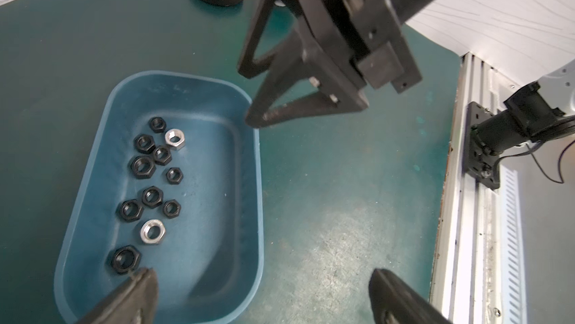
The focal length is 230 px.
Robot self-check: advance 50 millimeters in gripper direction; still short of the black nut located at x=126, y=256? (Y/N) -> Y
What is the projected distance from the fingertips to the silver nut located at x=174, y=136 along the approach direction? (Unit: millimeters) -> 217 millimeters
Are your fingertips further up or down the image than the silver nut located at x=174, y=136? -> down
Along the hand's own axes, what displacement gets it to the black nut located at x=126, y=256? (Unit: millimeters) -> 141 millimeters left, then 105 millimeters down, then 101 millimeters forward
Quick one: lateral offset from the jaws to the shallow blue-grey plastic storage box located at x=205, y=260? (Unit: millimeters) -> 65 millimeters left
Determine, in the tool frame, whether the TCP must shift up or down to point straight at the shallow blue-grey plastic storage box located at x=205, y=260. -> down
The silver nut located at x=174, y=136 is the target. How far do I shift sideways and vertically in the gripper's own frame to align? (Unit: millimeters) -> 119 millimeters left, then 29 millimeters down
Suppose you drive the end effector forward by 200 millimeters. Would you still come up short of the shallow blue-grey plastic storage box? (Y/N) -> N
